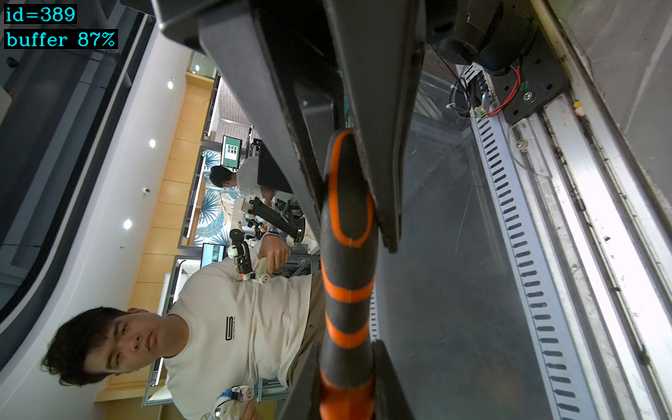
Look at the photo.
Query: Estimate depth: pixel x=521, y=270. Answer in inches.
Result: 11.4 inches or so.
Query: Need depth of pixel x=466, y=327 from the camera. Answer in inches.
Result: Close to 13.7 inches.
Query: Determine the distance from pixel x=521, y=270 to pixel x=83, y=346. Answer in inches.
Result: My estimate is 40.9 inches.
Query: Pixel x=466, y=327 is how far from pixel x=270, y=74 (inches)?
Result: I get 15.7 inches.
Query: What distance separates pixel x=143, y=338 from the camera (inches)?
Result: Pixel x=143, y=338 sits about 28.8 inches away.
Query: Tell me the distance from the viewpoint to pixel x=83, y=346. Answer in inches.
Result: I'd estimate 27.1 inches.
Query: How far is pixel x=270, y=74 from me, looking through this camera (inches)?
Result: 2.5 inches or so.
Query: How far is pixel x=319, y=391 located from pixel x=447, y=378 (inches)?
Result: It's about 15.2 inches.
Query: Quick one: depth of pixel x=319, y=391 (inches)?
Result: Close to 3.0 inches.
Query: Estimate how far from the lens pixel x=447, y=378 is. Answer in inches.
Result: About 14.4 inches.
